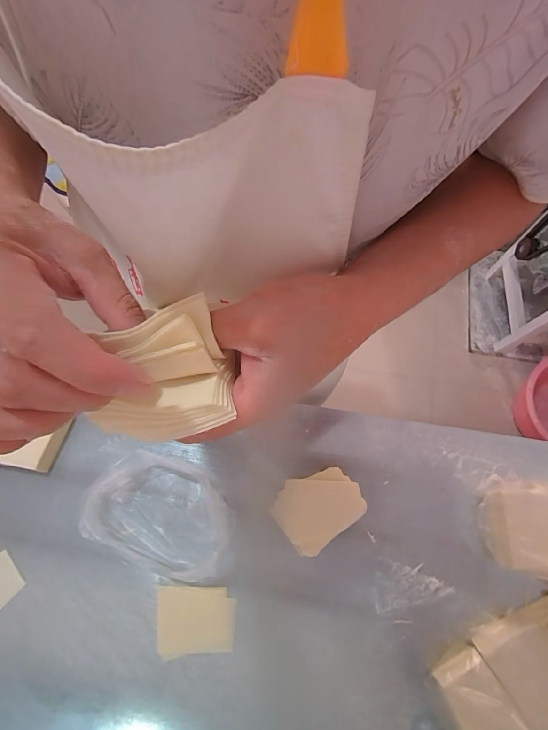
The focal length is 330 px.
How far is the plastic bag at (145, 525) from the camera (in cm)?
50.5
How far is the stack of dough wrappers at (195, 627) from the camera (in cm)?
47.9
